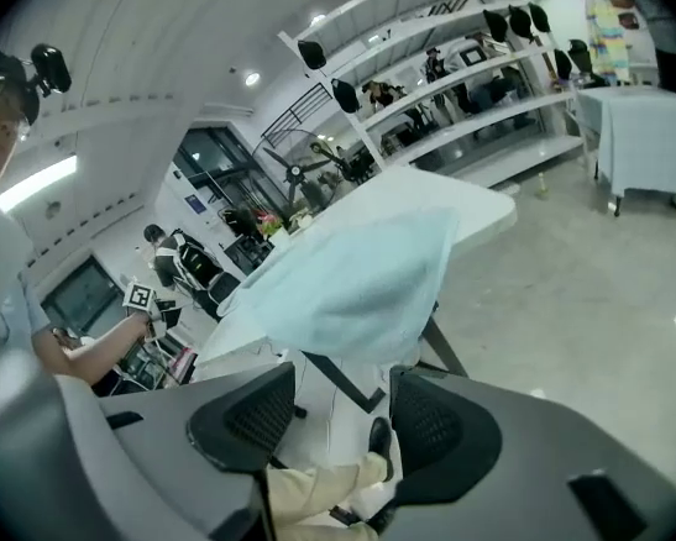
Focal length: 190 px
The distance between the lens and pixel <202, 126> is 415cm.
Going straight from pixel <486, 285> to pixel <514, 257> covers 26cm.
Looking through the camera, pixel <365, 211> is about 43cm away.
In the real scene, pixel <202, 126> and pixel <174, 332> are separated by 591cm, point to point.
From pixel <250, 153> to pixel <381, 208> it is 742cm.
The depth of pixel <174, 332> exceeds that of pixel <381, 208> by 175cm.
